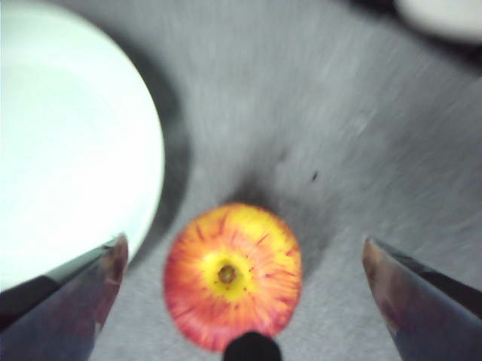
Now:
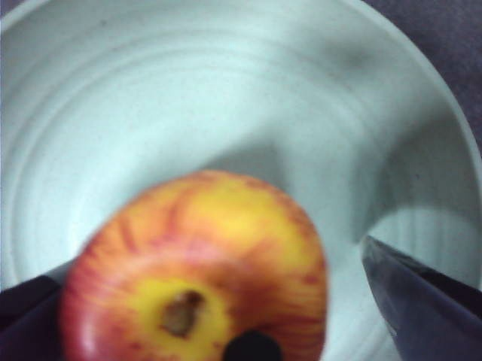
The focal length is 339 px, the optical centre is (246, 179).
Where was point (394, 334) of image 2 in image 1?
on the gripper
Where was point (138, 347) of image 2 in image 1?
on the gripper
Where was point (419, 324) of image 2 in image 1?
on the gripper
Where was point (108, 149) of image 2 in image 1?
out of view
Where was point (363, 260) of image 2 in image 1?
on the gripper
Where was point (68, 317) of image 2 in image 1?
on the gripper
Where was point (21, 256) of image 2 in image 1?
out of view
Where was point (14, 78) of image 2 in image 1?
out of view
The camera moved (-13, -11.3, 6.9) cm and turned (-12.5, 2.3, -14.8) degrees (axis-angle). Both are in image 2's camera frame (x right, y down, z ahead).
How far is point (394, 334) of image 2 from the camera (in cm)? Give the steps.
Same point in image 1: it moves with the camera, so can't triangulate
Depth by eye: about 8.8 cm
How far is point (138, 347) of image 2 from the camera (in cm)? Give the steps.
Same point in image 1: it moves with the camera, so can't triangulate
Depth by eye: about 7.0 cm
